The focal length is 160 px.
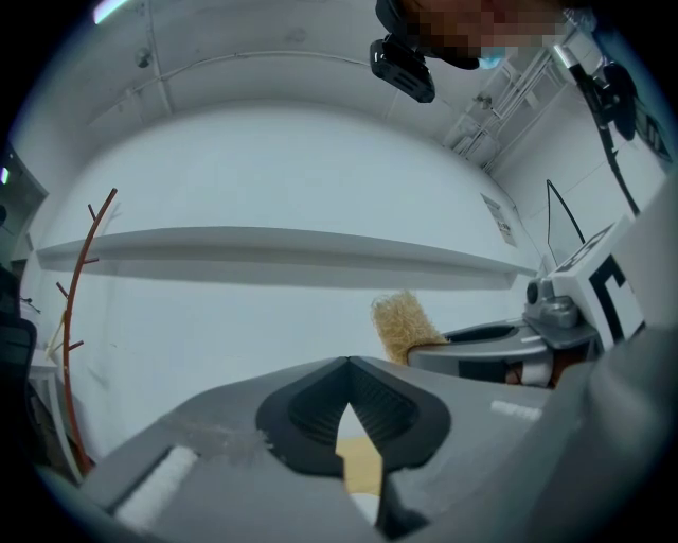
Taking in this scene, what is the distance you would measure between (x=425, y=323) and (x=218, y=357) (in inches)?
25.56

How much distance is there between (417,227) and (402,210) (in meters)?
0.10

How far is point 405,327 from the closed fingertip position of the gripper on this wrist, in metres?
0.05

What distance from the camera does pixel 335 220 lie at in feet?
1.79

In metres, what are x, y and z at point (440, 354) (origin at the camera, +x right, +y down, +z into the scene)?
(0.068, 0.055, 0.093)

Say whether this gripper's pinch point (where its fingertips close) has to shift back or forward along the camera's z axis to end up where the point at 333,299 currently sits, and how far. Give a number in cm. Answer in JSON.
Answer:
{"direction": "forward", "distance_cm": 48.5}

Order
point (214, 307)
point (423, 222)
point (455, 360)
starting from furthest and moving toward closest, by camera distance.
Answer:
point (423, 222) → point (214, 307) → point (455, 360)

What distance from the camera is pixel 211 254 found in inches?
21.38

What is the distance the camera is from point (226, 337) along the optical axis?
1.549ft

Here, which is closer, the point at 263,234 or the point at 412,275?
the point at 263,234

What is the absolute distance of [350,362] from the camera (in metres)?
0.10

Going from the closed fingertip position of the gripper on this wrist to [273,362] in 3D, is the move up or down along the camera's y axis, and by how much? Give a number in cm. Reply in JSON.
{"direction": "down", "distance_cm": 24.9}

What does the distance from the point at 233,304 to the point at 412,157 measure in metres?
1.31

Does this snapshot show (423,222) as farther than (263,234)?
Yes

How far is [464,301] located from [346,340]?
0.66 m

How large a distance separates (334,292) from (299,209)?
329 mm

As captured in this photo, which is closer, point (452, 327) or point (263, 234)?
point (263, 234)

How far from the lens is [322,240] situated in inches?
22.21

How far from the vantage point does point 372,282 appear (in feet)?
2.12

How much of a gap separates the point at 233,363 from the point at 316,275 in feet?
1.45

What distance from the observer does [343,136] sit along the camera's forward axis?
0.80 metres

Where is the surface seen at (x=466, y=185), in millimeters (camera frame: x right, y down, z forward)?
(1003, -718, 994)

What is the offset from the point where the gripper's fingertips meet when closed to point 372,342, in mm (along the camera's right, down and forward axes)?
(108, 205, 467)

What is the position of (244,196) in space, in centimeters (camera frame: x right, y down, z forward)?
(-35.8, -28.5, 50.1)

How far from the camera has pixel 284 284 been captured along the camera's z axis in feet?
1.88

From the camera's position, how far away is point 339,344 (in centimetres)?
55.2

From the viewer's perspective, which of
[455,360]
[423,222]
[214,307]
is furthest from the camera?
[423,222]
